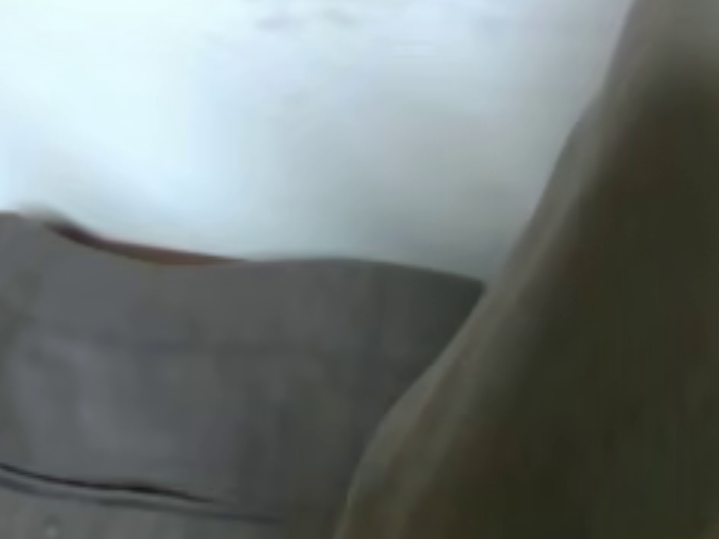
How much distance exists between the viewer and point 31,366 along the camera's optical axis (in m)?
0.337

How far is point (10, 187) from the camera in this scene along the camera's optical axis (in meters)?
0.420

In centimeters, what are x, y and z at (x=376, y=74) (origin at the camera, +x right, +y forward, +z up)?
(0.6, 32.9, 6.5)

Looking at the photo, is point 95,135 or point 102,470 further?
point 95,135

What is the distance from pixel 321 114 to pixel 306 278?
59mm

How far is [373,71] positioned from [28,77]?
13.3 cm

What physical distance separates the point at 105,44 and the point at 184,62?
2.9 centimetres

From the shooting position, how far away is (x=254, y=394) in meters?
0.331

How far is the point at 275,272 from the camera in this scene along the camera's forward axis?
1.204 feet

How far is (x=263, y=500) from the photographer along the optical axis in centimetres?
30.7

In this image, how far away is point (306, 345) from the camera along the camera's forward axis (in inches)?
13.40

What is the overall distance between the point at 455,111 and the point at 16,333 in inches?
6.63

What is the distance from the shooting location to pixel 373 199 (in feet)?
1.225

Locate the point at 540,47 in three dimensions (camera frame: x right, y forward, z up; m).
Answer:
(0.056, 0.305, 0.069)

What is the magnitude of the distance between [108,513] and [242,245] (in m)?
0.140

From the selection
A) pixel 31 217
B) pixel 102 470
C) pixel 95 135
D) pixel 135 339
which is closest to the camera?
pixel 102 470

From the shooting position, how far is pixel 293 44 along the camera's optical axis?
328 millimetres

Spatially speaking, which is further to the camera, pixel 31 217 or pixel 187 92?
pixel 31 217

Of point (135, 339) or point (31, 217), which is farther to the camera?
point (31, 217)

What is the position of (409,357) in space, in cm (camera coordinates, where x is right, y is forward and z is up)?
(1.7, 33.3, -3.0)

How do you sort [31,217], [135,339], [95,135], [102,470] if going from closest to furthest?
[102,470]
[135,339]
[95,135]
[31,217]

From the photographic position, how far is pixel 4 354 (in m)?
0.339

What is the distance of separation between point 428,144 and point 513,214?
4.2cm
